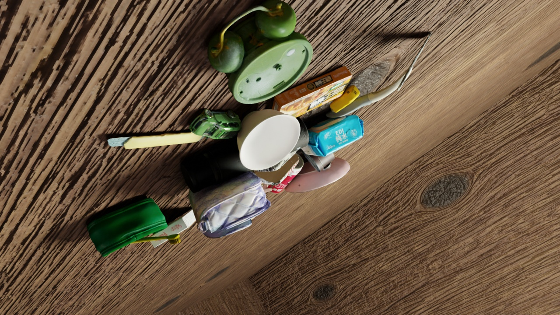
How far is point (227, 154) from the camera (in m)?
0.73
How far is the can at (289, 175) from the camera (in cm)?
104.6
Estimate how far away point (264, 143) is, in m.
0.66
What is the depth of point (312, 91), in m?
0.72
